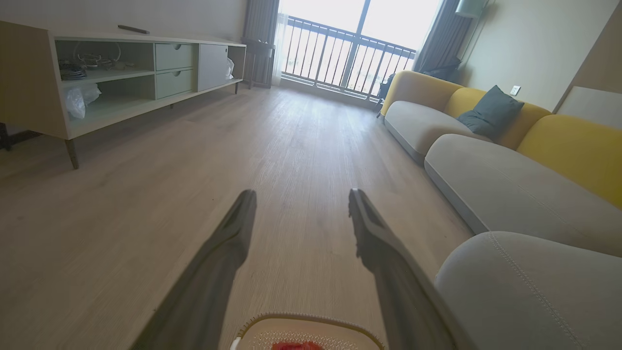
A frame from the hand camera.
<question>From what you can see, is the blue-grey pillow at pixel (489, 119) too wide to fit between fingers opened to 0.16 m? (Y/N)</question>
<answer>Y</answer>
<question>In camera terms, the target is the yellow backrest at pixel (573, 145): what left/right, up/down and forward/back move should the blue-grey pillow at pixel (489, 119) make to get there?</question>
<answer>Right 0.116 m, down 0.227 m and back 0.493 m</answer>
